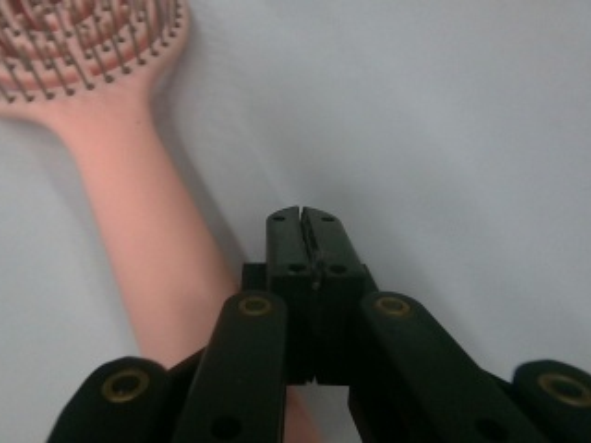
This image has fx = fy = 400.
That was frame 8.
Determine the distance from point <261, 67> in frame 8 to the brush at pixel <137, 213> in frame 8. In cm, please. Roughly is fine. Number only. 7
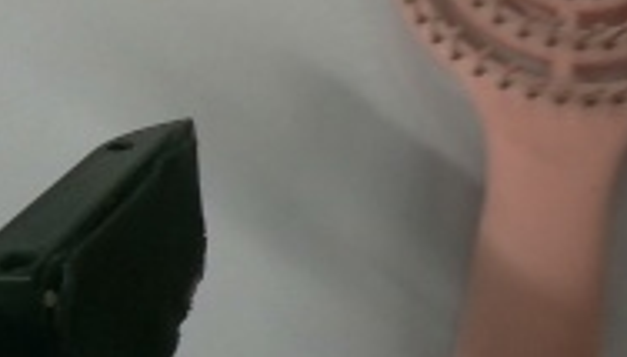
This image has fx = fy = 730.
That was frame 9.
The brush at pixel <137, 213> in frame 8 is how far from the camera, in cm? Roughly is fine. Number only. 8
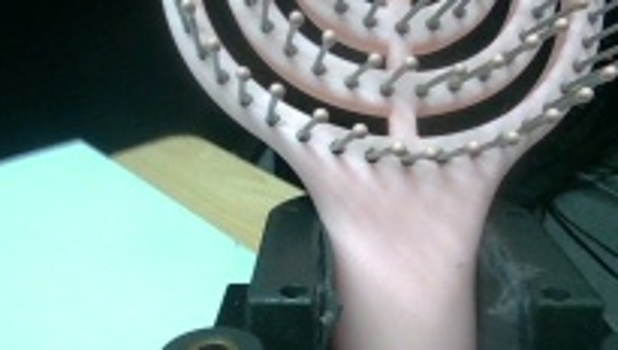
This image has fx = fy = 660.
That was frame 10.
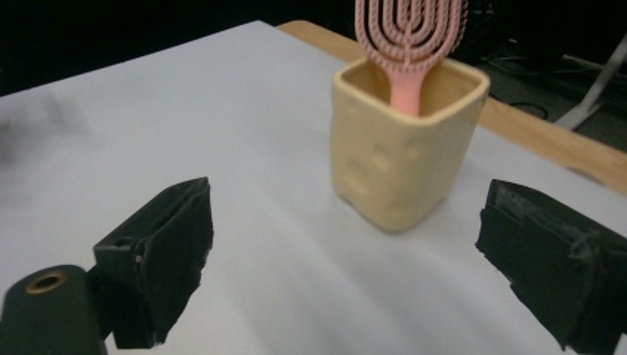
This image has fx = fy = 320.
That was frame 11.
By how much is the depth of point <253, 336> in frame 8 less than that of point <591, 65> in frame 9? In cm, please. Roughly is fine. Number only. 6
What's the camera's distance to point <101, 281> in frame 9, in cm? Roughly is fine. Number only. 8
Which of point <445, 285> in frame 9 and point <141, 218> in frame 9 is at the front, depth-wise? point <141, 218> in frame 9
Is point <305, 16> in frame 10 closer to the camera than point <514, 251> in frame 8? Yes.
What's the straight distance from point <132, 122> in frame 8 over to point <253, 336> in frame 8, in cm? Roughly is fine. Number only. 6
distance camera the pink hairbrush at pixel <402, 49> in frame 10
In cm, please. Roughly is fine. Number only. 8
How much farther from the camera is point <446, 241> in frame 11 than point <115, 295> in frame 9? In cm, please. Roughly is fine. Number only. 17
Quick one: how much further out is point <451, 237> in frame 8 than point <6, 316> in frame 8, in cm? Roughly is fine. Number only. 3
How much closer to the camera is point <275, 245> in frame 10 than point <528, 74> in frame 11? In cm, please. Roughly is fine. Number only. 160
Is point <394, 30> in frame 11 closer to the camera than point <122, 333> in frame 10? Yes.
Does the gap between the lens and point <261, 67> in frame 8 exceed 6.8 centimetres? Yes.
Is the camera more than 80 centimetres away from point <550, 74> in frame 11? Yes.
